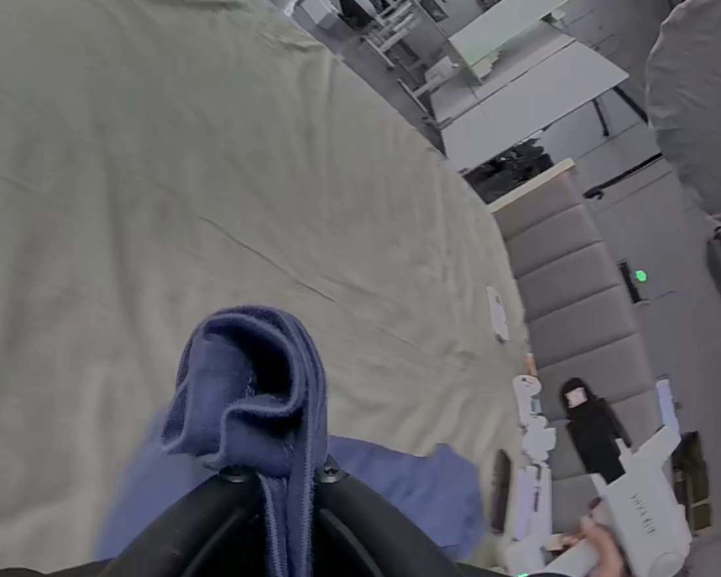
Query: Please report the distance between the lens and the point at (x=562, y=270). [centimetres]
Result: Roughly 108.8 cm.
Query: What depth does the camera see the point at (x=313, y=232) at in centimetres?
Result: Roughly 46.2 cm.
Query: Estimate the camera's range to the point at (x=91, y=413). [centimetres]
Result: Roughly 19.1 cm.
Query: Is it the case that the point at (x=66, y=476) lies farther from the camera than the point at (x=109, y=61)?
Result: No.
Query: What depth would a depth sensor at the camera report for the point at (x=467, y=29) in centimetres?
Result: Roughly 363.4 cm.
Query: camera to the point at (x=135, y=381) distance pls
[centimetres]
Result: Roughly 22.5 cm.
